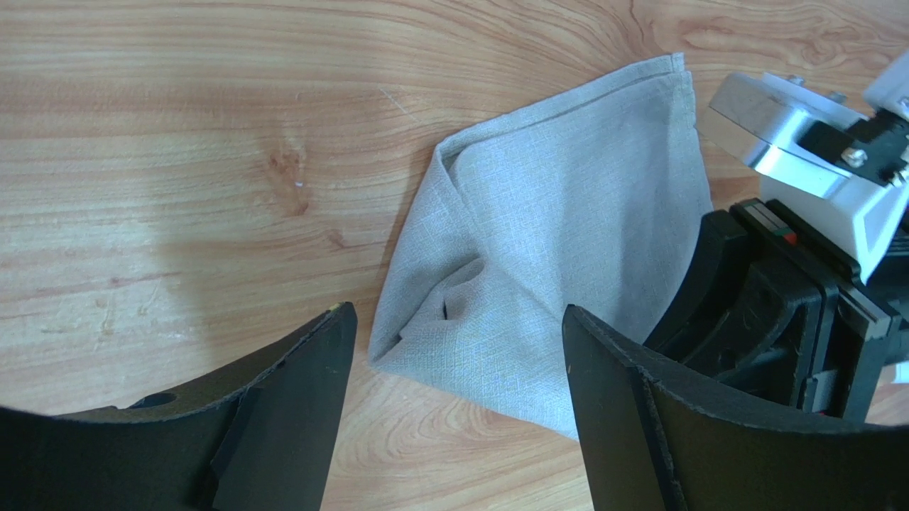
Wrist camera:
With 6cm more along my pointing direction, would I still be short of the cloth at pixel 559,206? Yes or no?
yes
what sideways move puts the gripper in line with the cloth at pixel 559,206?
5.1cm right, more or less.
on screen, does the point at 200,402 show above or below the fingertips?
The point at 200,402 appears below the fingertips in the picture.
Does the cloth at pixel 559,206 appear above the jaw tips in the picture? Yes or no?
Yes.
